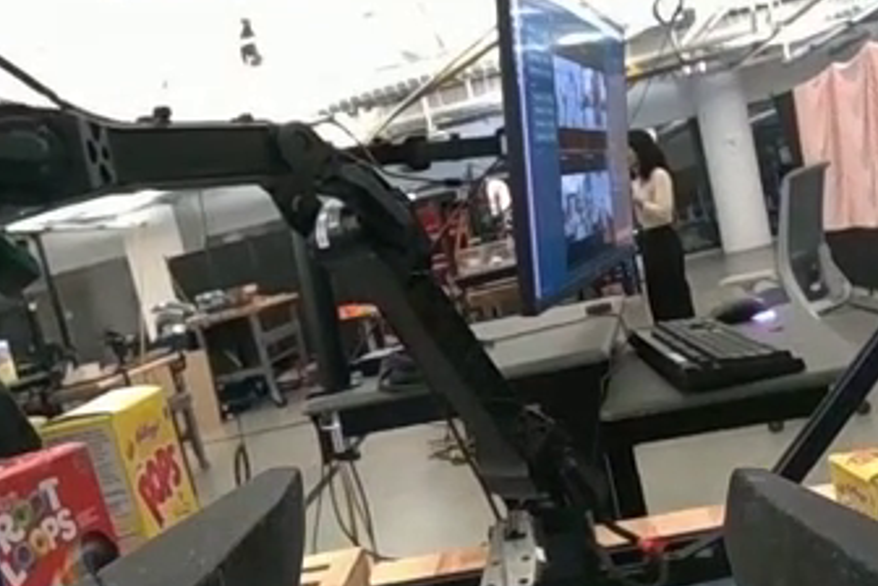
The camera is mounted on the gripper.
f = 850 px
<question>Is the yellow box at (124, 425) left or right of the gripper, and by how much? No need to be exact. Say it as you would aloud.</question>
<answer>seven inches to the left</answer>
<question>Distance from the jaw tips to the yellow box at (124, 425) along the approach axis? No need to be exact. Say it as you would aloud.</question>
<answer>eleven inches</answer>
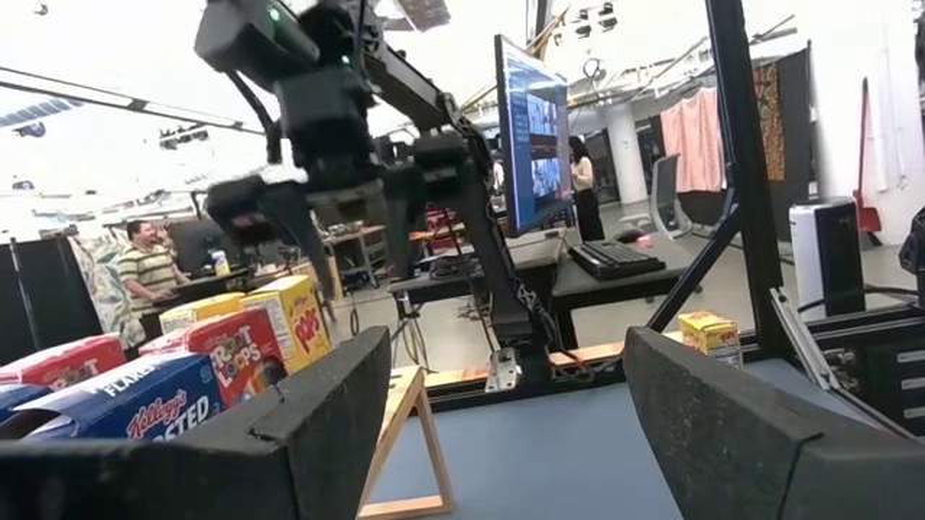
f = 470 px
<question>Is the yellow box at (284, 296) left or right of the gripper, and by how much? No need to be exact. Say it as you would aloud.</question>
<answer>seven inches to the left</answer>
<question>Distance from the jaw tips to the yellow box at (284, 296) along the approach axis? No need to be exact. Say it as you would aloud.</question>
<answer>eleven inches</answer>
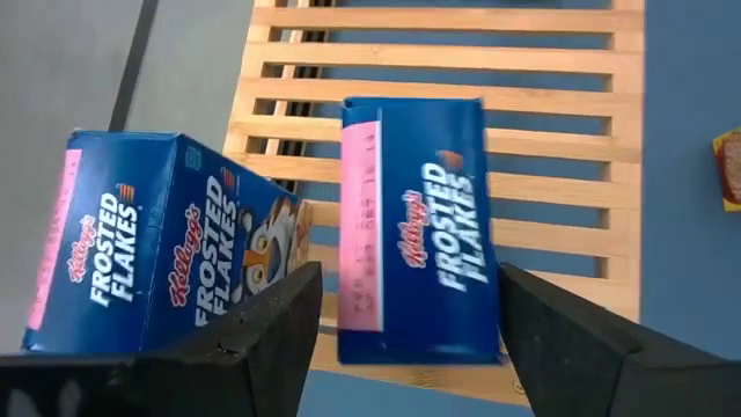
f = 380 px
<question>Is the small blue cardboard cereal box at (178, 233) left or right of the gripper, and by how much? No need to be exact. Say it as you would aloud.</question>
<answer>three inches to the left</answer>
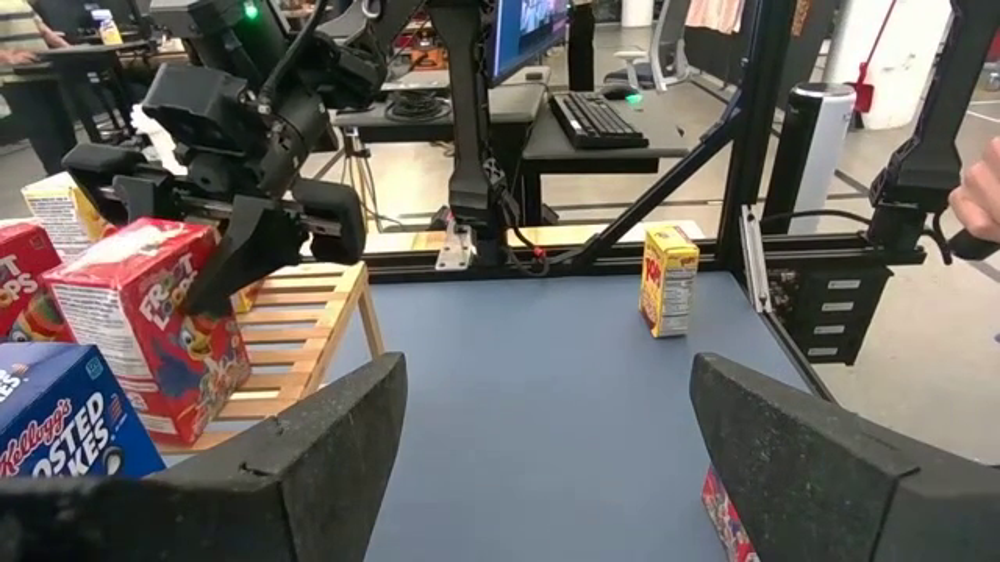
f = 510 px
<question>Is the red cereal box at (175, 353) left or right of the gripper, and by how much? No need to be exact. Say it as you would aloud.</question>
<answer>eight inches to the left</answer>
